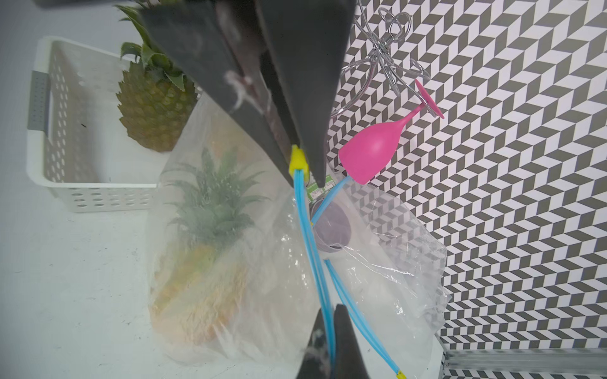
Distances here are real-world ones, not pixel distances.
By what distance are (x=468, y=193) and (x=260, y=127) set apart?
0.56 m

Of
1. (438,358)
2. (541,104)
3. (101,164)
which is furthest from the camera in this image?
(438,358)

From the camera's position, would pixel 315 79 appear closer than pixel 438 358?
Yes

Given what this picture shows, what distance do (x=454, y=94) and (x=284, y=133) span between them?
0.50 meters

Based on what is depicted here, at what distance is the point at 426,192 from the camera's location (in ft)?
1.76

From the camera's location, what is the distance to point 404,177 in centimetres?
55.8

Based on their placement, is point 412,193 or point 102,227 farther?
point 412,193

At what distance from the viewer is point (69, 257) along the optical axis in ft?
0.85

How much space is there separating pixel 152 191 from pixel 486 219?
643mm

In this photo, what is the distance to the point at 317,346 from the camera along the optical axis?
65 millimetres

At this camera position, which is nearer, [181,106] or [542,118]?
[181,106]

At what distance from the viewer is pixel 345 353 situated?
0.210 feet

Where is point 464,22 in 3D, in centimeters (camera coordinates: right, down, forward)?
(28.5, -30.7, 40.2)

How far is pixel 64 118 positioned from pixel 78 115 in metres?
0.05

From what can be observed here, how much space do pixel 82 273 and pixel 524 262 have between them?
77.5cm

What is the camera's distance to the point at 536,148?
1.304ft

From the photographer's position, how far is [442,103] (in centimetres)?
46.1

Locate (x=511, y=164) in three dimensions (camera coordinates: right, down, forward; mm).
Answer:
(397, -58, 426)

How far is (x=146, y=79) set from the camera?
285 millimetres

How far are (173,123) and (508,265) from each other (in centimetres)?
72.6

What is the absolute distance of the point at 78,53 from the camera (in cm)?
30.4

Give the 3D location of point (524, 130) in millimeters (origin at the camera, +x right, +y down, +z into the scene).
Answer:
(397, -114, 399)

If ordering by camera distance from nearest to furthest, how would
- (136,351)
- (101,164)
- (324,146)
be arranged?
(324,146)
(136,351)
(101,164)
